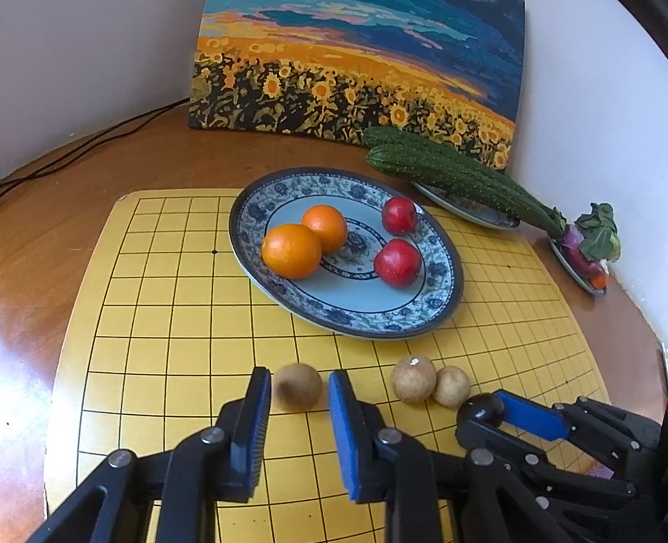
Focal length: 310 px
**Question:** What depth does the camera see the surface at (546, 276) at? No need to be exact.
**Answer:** about 0.30 meters

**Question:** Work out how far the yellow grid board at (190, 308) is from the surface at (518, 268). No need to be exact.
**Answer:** about 0.32 meters

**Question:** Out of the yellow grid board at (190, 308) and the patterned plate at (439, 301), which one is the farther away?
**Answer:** the patterned plate

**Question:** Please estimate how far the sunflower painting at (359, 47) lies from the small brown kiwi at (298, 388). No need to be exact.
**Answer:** about 0.40 meters

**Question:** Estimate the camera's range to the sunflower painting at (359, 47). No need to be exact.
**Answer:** about 0.32 meters

